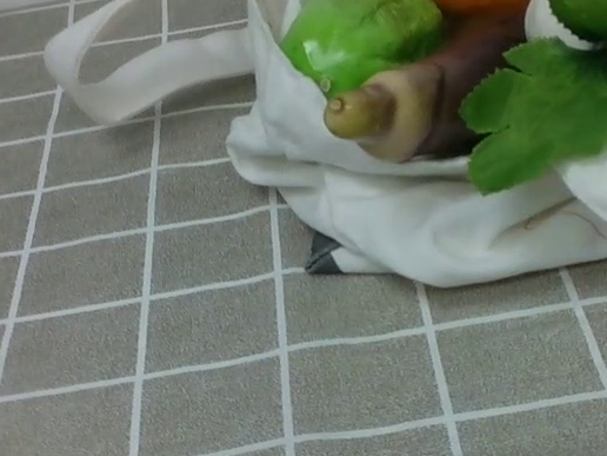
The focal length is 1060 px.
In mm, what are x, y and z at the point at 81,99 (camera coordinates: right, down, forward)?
(-83, -48, 410)

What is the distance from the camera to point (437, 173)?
0.318 m

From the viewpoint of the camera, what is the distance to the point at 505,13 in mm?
380

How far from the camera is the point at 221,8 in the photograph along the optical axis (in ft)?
1.635

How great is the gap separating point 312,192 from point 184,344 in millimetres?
67

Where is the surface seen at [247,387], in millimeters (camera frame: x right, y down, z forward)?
(-17, 47, 313)

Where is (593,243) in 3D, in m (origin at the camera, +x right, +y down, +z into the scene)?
(0.087, 0.005, 0.315)

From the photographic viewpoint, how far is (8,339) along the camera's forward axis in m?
0.345

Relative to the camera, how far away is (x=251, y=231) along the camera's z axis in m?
0.370

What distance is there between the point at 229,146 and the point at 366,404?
0.111 m

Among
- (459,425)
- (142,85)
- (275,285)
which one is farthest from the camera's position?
(142,85)

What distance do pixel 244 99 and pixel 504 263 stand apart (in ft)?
0.533

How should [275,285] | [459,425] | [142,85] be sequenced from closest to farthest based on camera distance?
[459,425] < [275,285] < [142,85]

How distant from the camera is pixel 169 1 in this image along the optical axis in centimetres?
51.2

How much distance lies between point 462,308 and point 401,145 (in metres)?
0.060

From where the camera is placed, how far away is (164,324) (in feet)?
1.115

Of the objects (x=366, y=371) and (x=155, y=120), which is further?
(x=155, y=120)

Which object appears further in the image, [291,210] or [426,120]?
[291,210]

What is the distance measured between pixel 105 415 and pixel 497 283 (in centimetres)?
12.6

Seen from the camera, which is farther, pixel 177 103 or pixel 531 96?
pixel 177 103

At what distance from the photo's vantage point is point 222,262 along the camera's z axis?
0.359m

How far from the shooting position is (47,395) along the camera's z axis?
32.3 cm
